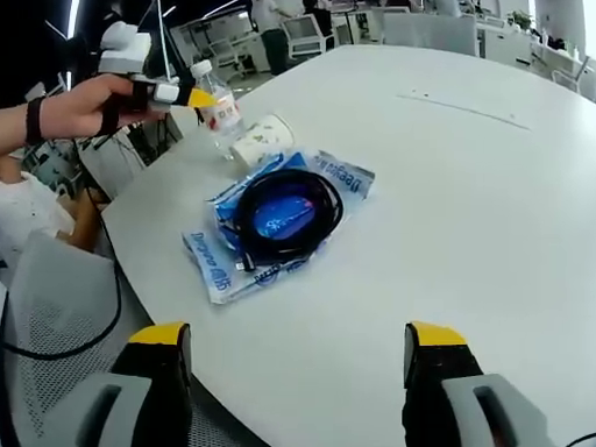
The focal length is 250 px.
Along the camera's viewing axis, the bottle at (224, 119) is 35.3 cm out.
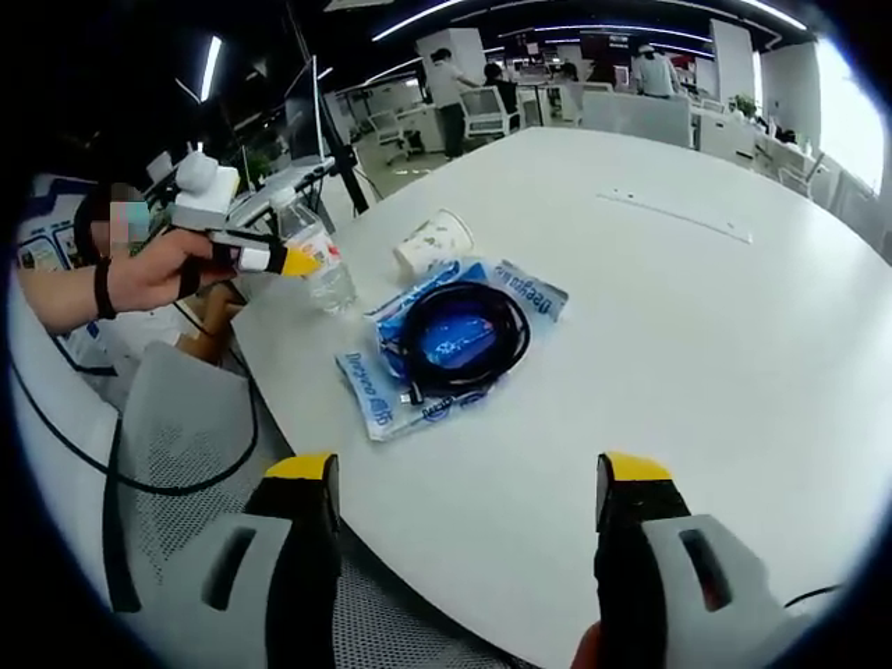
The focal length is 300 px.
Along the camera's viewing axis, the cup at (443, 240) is 33.5 cm out.
